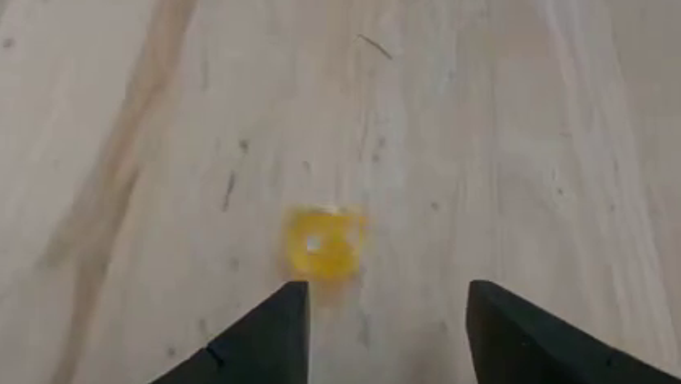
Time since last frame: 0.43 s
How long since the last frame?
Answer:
0.43 s
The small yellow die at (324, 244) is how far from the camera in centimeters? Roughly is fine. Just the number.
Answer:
13
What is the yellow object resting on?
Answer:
The yellow object is on a pale wooden surface.
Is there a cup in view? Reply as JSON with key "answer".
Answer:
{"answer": "no"}
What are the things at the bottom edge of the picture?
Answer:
They are the two dark fingers of the gripper.
